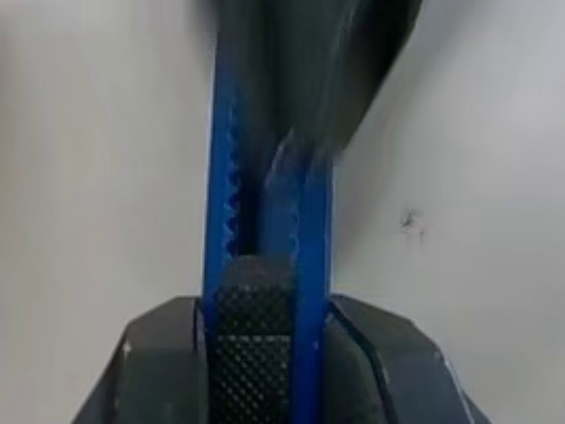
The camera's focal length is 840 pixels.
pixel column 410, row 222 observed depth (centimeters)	12
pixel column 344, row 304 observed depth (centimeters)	9
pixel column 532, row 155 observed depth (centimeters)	12
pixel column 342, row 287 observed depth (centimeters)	12
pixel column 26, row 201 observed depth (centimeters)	13
